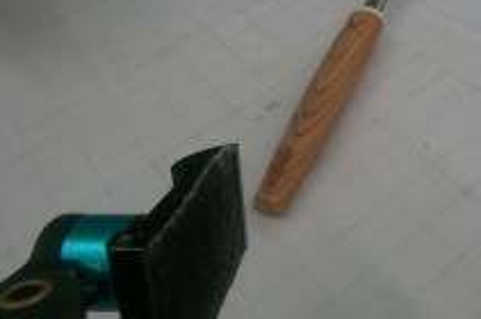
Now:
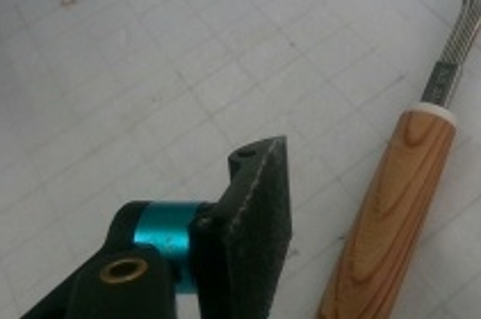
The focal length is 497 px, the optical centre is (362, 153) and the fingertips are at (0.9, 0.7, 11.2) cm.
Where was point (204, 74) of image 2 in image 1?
[217, 22]
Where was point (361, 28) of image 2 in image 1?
out of view
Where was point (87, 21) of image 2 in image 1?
[132, 1]
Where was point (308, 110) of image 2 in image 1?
[290, 34]
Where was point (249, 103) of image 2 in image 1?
[248, 35]
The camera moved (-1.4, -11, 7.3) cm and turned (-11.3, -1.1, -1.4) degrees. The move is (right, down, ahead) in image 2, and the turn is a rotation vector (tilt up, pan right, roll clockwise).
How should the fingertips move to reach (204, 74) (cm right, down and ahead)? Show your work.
In image 1: (217, 22)
Lens distortion: small
Without the rotation = (217, 22) rotated by (11.3, 1.1, 1.4) degrees = (221, -93)
Disparity in y = -93 - 74 = -167 px
Pixels from centre = -93 - 153 = -246 px
Depth = (focal length * move down - pixels from centre * move ahead) / disparity = (497 * (-11) - (-246) * 7.3) / (-167) = (-5467 - (-1795.8)) / (-167) = -3671.2 / (-167) = 22.0 cm
Right of the camera = (x - centre x) * depth / focal length = (204 - 362) * 22.0 / 497 = -7.0 cm
Down from the camera = (y - centre y) * depth / focal length = (74 - 153) * 22.0 / 497 = -3.5 cm
Offset = (right, down, depth) - fingertips = (-7.0, -3.5, 22.0) - (0.9, 0.7, 11.2) = (-7.9, -4.2, 10.8) cm
Between the fingers? no
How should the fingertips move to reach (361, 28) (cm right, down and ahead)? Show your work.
In image 1: out of view, so can't triangulate
Estimated depth ~ 21.7 cm
Right of the camera = (x - centre x) * depth / focal length = (361 - 362) * 21.7 / 497 = 0.0 cm
Down from the camera = (y - centre y) * depth / focal length = (28 - 153) * 21.7 / 497 = -5.5 cm
Offset = (right, down, depth) - fingertips = (0.0, -5.5, 21.7) - (0.9, 0.7, 11.2) = (-0.9, -6.2, 10.5) cm
Between the fingers? no
